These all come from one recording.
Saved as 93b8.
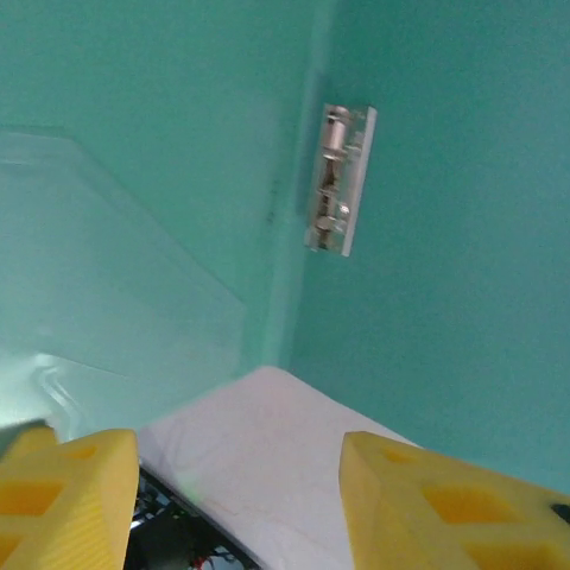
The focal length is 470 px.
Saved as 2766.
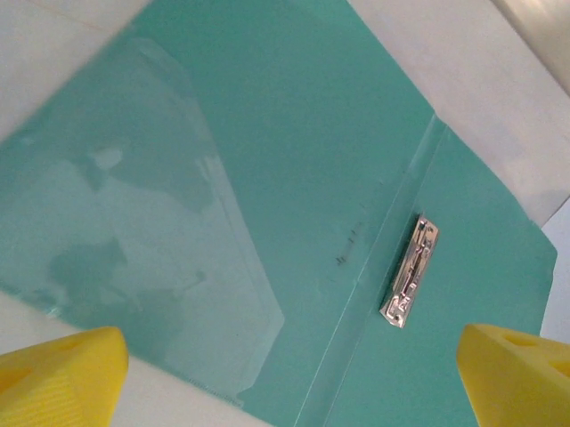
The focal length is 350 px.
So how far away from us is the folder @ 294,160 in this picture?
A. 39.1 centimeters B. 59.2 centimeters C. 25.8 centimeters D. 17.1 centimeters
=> C.
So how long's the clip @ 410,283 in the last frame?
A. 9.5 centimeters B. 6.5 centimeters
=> A.
